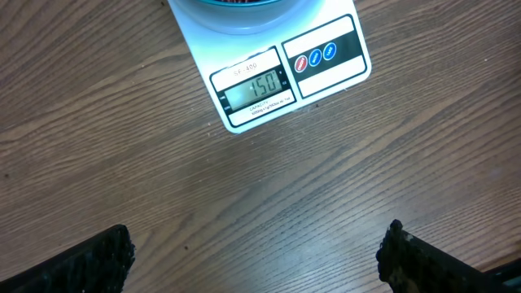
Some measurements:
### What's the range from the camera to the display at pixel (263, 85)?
Roughly 25 centimetres

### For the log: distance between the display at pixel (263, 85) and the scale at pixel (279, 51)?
Roughly 3 centimetres

